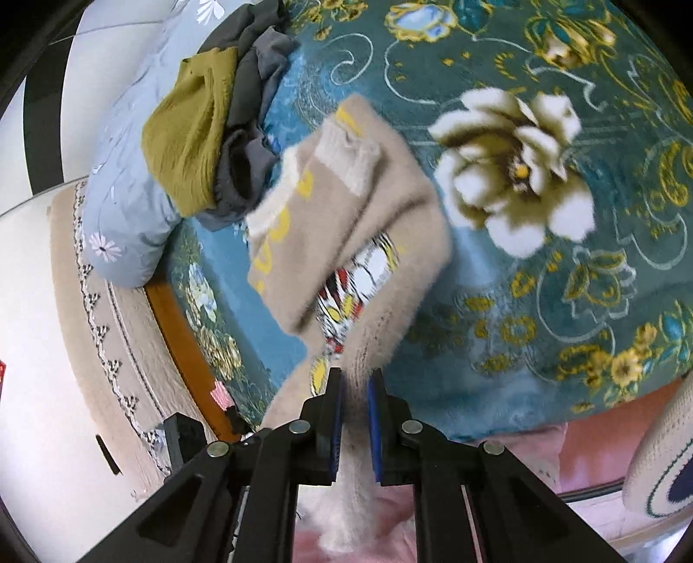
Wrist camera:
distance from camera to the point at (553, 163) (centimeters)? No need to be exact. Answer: about 15 cm
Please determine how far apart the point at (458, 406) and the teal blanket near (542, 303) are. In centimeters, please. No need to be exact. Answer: about 17 cm
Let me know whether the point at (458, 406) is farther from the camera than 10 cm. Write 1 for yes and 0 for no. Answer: 1
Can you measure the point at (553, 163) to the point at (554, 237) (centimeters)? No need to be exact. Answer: about 7 cm
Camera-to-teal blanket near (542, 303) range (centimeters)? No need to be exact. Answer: about 20 cm
